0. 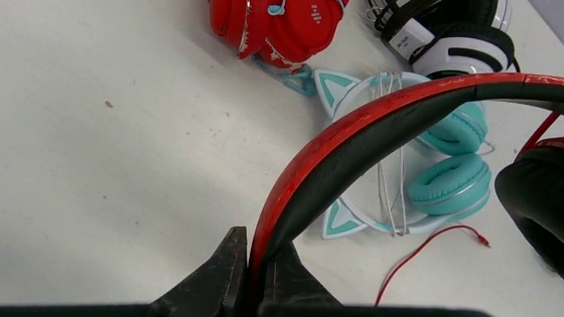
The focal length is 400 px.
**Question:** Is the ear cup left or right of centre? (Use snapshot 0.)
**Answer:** Right

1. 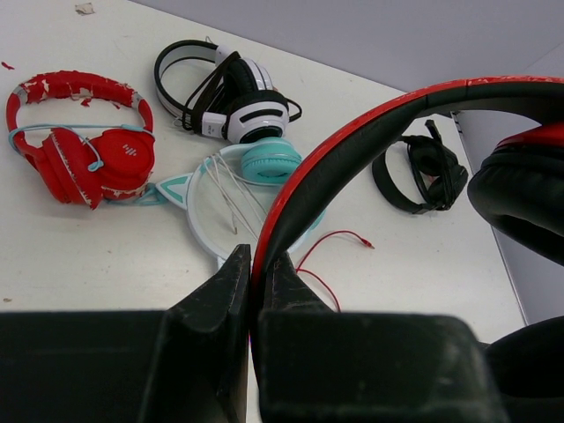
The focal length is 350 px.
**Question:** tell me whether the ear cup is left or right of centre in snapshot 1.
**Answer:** Left

